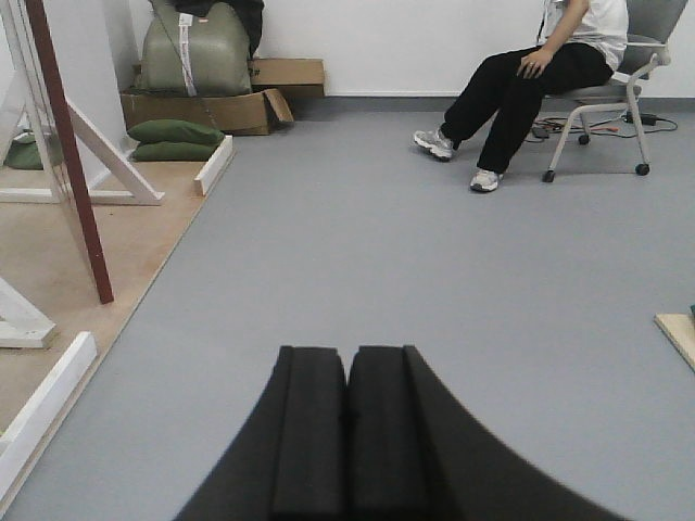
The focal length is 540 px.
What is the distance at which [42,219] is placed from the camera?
7.245ft

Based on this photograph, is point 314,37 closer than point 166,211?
No

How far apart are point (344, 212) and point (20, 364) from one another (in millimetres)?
1317

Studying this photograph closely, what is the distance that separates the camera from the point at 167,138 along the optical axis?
2802 millimetres

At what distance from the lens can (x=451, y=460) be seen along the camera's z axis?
8.9 centimetres

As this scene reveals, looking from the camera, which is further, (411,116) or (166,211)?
(411,116)

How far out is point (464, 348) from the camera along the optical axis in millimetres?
1523

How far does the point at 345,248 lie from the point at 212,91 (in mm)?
1605

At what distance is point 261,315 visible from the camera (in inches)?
65.66

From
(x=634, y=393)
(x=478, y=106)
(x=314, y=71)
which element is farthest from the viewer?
(x=314, y=71)

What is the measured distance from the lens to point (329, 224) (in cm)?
222.3

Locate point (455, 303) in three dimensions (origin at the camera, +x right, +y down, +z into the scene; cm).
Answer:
(34.9, 19.4, 172.0)

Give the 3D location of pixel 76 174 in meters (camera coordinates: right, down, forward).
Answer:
(-0.742, -0.190, 1.486)

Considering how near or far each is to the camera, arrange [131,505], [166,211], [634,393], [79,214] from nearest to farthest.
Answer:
[131,505] → [634,393] → [79,214] → [166,211]

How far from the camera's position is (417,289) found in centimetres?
179.5

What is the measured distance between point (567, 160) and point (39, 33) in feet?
8.193

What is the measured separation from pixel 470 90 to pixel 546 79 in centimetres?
43.1

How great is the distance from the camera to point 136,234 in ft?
6.906

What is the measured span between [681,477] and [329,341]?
88.1cm

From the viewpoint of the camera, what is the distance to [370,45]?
138.86 inches

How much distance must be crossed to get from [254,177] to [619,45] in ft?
5.943

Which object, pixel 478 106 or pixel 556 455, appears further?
pixel 478 106

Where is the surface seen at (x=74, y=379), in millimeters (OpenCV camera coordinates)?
(-679, 341, 1350)
